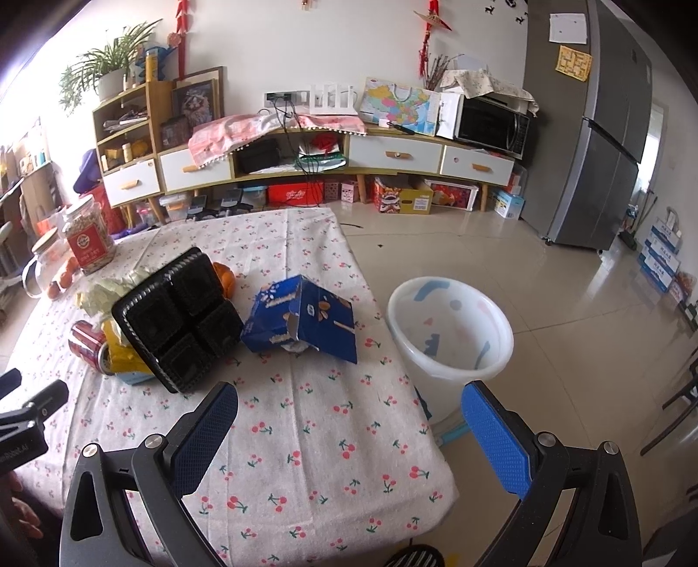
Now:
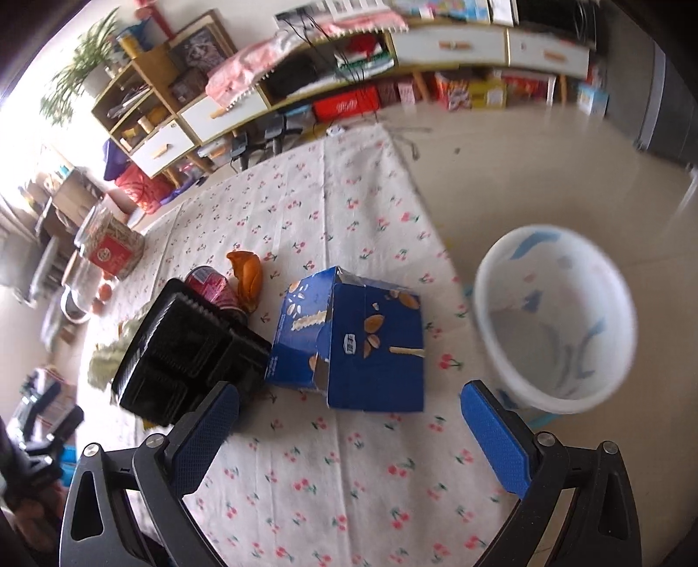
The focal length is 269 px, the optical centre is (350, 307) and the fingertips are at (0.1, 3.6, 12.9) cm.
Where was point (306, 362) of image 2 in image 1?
[280, 316]
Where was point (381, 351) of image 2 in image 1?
[329, 321]
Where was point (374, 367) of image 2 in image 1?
[325, 329]
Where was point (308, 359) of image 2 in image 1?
[282, 315]
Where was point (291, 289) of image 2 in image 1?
[264, 289]
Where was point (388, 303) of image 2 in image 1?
[332, 299]
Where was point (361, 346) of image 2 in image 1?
[317, 314]
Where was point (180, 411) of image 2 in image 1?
[173, 341]
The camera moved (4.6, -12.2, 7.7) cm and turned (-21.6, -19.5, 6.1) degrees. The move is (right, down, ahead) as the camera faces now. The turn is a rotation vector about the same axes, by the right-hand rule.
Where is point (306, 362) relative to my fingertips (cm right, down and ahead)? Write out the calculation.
In image 1: (280, 316)
Lens distortion: small
Corrected for the turn = (280, 316) rotated by (21.6, 19.5, -6.1) degrees = (369, 214)
Shift in y = 214 - 362 = -148 px
Pixels from centre = 214 - 307 = -93 px
Depth = (focal length × move down - pixels from centre × move ahead) / shift = (269 × (-12.2) - (-93) × 7.7) / (-148) = (-3281.8 - (-716.1)) / (-148) = -2565.7 / (-148) = 17.3 cm
Right of the camera = (x - centre x) × depth / focal length = (306 - 350) × 17.3 / 269 = -2.8 cm
Down from the camera = (y - centre y) × depth / focal length = (362 - 307) × 17.3 / 269 = 3.5 cm
Offset = (right, down, depth) - fingertips = (-2.8, 3.5, 17.3) - (0.1, 3.6, 12.9) = (-2.9, -0.1, 4.4) cm
Is that point where the fingertips would close? no
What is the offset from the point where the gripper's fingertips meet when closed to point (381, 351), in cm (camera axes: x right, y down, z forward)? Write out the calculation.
In image 1: (329, 321)
Lens distortion: small
Corrected for the turn = (329, 321) rotated by (21.6, 19.5, -6.1) degrees = (421, 211)
Shift in y = 211 - 351 = -140 px
Pixels from centre = 211 - 307 = -96 px
Depth = (focal length × move down - pixels from centre × move ahead) / shift = (269 × (-12.2) - (-96) × 7.7) / (-140) = (-3281.8 - (-739.2)) / (-140) = -2542.6 / (-140) = 18.2 cm
Right of the camera = (x - centre x) × depth / focal length = (381 - 350) × 18.2 / 269 = 2.1 cm
Down from the camera = (y - centre y) × depth / focal length = (351 - 307) × 18.2 / 269 = 3.0 cm
Offset = (right, down, depth) - fingertips = (2.1, 3.0, 18.2) - (0.1, 3.6, 12.9) = (2.0, -0.6, 5.3) cm
Is that point where the fingertips would close? no
